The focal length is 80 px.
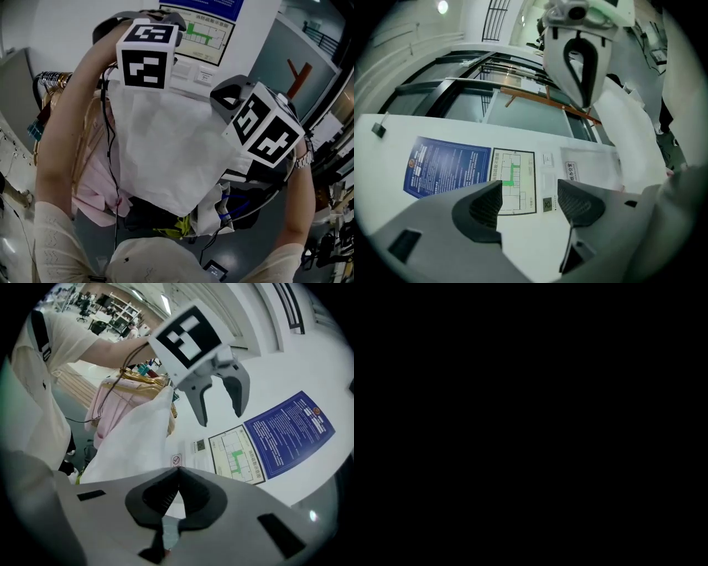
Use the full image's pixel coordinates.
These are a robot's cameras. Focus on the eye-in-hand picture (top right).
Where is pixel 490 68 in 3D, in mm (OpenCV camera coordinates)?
(-853, -1535, 1335)

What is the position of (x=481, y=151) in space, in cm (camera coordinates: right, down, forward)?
(-22.5, 5.1, 35.3)

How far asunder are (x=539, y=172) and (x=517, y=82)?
64.63 inches

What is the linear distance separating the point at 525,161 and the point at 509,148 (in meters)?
0.102

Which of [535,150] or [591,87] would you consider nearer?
[591,87]

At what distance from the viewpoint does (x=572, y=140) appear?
0.621 m

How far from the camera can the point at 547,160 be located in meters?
0.452

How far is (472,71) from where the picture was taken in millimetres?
1097

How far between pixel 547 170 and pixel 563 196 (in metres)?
0.365

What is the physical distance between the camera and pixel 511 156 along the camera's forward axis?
1.302 ft

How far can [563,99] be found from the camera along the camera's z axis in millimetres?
1559

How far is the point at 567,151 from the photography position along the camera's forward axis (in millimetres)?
543

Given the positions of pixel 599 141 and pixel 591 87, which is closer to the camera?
pixel 591 87

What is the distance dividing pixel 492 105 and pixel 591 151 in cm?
120.9

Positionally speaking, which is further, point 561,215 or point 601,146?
point 601,146

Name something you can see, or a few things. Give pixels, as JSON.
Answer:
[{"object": "blue notice", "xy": [444, 165]}]

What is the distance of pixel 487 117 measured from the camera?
0.863m

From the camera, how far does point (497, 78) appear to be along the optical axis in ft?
4.213
